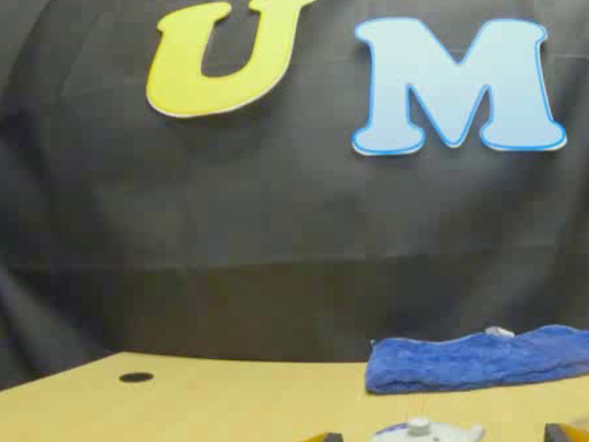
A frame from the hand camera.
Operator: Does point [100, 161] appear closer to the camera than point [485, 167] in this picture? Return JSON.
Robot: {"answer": false}
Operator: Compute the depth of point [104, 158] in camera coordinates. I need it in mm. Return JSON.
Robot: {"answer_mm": 750}
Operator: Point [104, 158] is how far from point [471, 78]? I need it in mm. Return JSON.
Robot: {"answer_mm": 688}
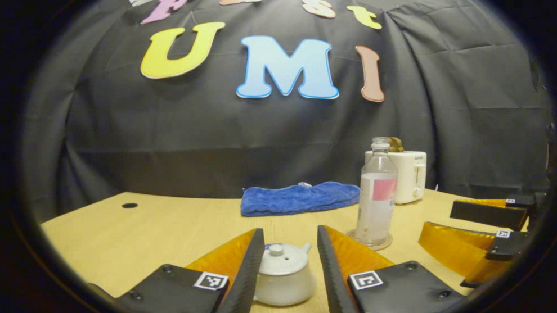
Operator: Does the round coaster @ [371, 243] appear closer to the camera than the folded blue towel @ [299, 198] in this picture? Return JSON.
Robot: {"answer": true}
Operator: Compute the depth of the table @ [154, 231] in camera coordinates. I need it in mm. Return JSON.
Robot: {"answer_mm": 296}
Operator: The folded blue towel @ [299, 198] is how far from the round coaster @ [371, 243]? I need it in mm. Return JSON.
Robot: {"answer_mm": 299}
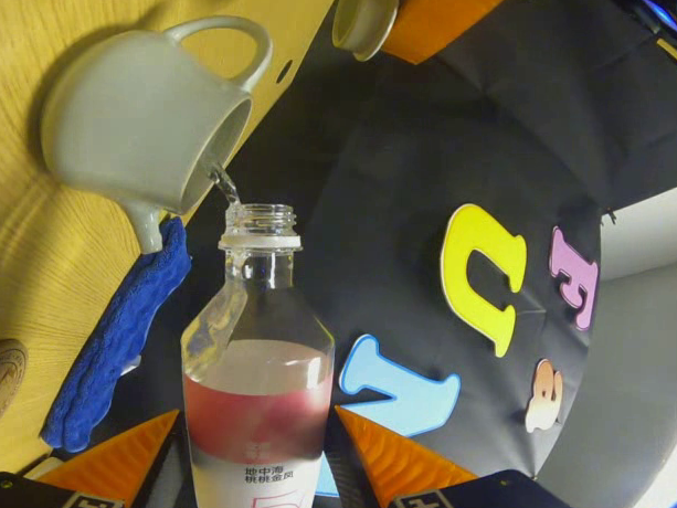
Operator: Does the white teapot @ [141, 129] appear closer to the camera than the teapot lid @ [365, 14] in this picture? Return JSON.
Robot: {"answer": true}
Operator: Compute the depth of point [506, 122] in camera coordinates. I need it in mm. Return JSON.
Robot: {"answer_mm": 959}
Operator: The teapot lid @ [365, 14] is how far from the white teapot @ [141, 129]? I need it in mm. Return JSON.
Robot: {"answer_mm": 136}
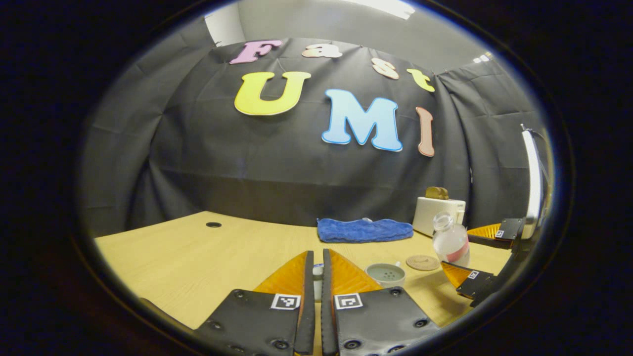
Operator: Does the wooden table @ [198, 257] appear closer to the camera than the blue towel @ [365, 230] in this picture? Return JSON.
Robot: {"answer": true}
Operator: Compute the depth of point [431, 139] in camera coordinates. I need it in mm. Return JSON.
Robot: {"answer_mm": 683}
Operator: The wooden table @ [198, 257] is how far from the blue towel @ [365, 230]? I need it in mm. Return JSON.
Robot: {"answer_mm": 535}
